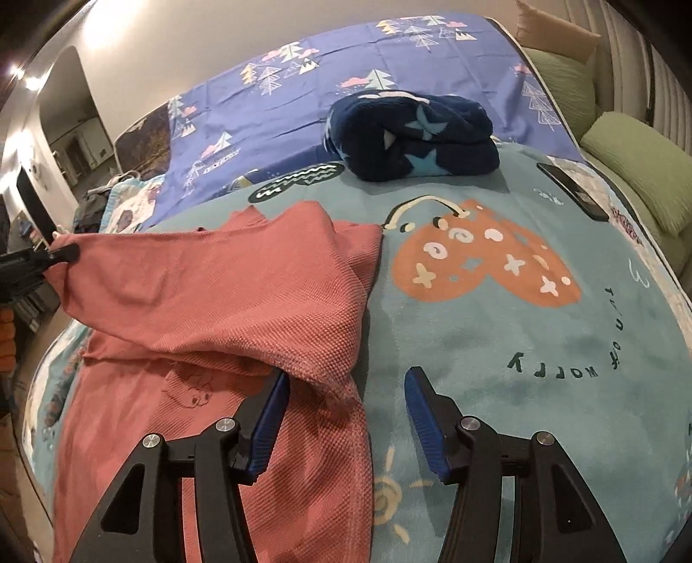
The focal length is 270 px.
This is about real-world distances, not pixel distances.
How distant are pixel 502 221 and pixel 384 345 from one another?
0.163 metres

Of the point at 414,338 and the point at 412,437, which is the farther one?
the point at 414,338

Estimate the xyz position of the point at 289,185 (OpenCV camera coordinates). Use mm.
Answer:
(-84, -171, 349)

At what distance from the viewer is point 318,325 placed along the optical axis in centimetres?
12.2

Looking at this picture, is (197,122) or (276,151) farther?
(197,122)

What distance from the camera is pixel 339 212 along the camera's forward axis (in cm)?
25.5

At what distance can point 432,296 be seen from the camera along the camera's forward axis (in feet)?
0.539

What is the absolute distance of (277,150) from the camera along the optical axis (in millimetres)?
602

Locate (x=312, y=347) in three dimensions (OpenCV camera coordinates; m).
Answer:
(-0.015, 0.018, 0.114)

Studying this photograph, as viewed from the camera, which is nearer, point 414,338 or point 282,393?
point 282,393

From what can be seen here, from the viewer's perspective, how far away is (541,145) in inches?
18.48

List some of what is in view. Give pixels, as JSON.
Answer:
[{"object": "dark phone", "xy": [571, 191]}, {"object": "green cushions", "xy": [640, 165]}]

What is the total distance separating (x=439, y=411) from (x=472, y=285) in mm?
107

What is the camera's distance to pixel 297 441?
0.380 ft

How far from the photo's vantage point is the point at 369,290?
178 mm

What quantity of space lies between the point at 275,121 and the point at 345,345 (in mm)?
846

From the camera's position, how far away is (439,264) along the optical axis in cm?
18.1
